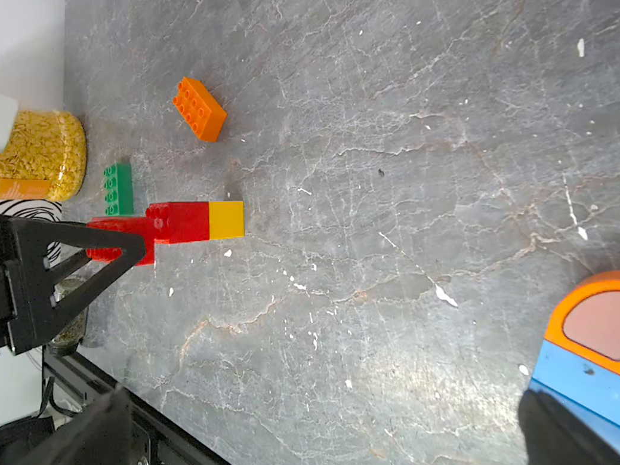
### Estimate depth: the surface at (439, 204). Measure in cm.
25.2

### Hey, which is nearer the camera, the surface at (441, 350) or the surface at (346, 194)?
surface at (441, 350)

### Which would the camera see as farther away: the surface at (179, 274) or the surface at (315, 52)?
surface at (179, 274)

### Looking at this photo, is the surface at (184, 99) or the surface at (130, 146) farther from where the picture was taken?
surface at (130, 146)

